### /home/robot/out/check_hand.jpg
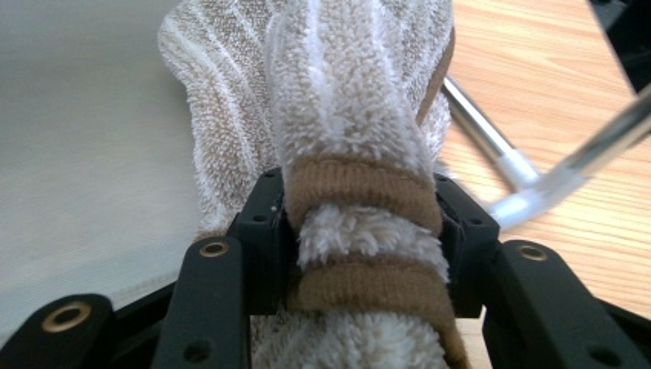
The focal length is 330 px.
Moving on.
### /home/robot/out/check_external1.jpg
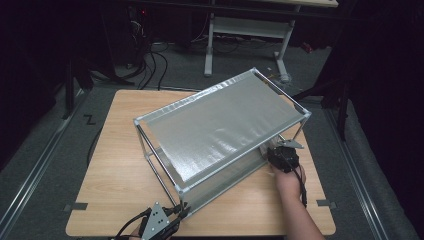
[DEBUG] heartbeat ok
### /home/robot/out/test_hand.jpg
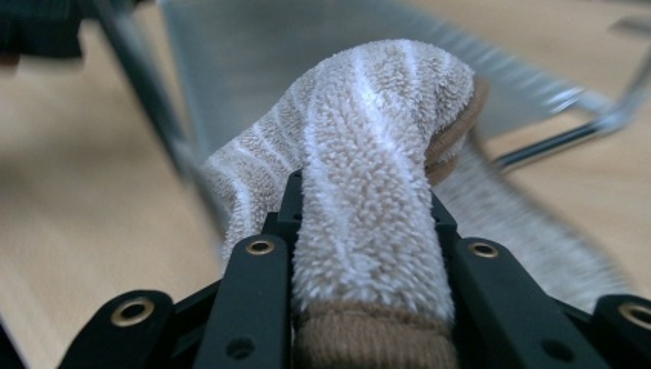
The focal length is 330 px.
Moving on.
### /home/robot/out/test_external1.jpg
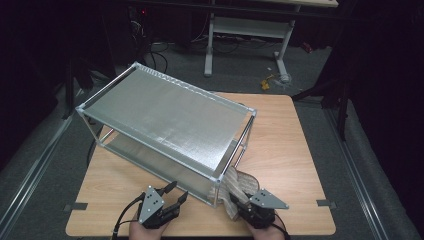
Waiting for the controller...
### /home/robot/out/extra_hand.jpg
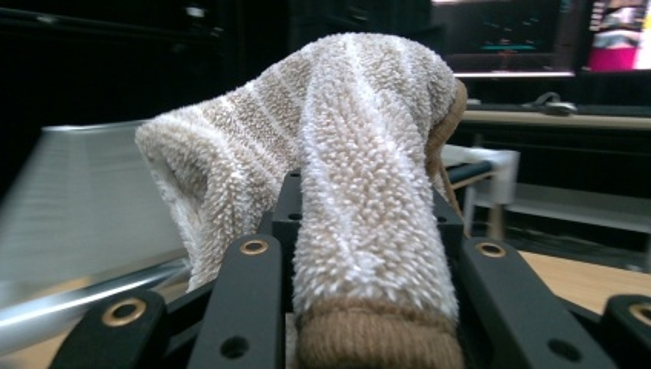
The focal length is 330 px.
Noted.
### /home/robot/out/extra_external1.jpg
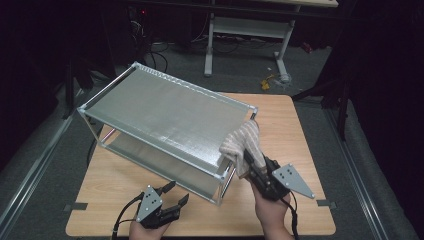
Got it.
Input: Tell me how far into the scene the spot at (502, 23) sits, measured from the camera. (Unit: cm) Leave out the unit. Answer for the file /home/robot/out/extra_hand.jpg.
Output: 142.7
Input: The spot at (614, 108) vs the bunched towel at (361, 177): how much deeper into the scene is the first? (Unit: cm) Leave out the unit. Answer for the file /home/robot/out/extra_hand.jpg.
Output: 118.1
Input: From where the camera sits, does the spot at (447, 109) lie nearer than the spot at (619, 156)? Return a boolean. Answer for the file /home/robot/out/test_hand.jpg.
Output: true
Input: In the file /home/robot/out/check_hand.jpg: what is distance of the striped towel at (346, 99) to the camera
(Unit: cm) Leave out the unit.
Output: 8.2
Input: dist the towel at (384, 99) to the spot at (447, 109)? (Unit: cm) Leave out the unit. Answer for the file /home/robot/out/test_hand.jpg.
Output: 3.4
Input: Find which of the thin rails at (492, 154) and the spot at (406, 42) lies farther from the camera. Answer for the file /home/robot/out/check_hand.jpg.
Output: thin rails at (492, 154)
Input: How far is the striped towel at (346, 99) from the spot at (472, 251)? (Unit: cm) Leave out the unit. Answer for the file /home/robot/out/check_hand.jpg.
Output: 4.6
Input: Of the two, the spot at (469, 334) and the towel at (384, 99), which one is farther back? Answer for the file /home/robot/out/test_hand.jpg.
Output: towel at (384, 99)
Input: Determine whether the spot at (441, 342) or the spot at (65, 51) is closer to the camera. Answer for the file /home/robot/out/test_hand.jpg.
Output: spot at (441, 342)
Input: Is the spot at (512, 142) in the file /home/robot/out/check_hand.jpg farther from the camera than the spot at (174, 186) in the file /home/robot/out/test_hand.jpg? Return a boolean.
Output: false
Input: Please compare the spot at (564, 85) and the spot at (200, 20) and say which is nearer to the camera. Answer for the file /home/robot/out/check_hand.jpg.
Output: spot at (200, 20)
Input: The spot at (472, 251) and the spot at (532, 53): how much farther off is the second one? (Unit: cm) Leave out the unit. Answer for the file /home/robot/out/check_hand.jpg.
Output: 12.7
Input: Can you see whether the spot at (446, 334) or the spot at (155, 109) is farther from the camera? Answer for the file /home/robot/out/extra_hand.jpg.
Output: spot at (155, 109)
